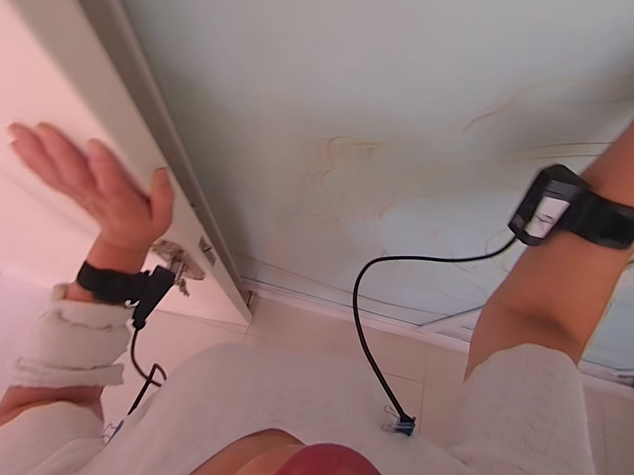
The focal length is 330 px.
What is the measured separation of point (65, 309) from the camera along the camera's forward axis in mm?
353

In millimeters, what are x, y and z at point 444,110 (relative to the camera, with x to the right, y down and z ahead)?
(217, -216, 559)

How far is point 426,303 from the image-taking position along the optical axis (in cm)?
82.5

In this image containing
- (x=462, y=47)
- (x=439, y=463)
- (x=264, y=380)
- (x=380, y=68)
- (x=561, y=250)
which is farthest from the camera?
(x=380, y=68)

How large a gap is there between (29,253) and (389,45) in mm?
1681

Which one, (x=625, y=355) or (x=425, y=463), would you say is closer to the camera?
(x=425, y=463)

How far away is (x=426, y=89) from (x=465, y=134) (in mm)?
109

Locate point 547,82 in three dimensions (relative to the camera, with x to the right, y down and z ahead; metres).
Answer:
(0.309, -0.207, 0.438)

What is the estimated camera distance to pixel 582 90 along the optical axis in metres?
0.396

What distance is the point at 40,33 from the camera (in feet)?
0.613

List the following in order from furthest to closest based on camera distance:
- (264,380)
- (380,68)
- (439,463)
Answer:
(380,68), (264,380), (439,463)

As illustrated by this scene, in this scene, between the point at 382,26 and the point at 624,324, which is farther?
the point at 624,324

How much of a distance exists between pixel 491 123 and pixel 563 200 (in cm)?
27.8

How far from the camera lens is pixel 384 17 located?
563 mm

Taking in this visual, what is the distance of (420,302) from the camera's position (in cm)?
83.4

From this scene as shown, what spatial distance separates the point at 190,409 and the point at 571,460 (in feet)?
0.976

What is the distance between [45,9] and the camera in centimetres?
18.6

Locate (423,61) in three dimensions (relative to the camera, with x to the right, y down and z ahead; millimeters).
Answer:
(183, -301, 560)

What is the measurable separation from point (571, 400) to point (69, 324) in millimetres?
479

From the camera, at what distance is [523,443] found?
0.230 metres

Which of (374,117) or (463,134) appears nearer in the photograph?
(463,134)

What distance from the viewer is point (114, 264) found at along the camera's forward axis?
14.66 inches

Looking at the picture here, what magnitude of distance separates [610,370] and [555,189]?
1.353m
